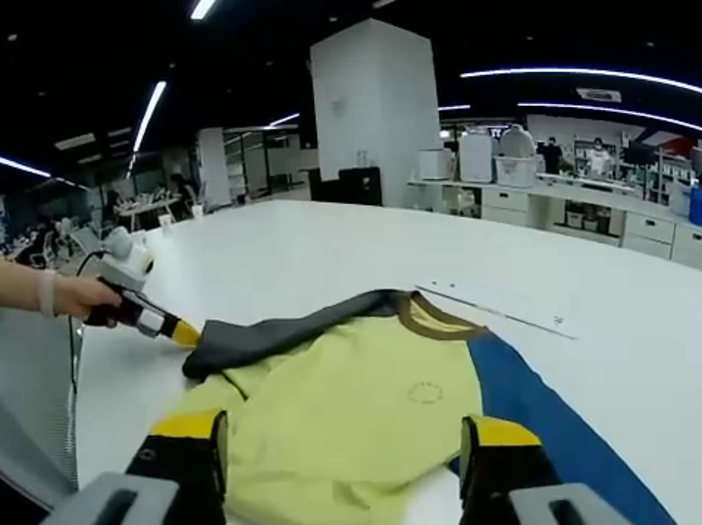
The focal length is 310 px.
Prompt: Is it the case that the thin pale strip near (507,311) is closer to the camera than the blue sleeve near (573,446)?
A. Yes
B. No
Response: B.

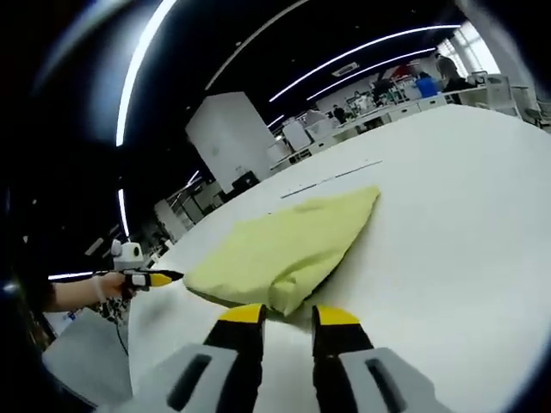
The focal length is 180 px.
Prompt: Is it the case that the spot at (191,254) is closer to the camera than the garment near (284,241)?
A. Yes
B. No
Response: B.

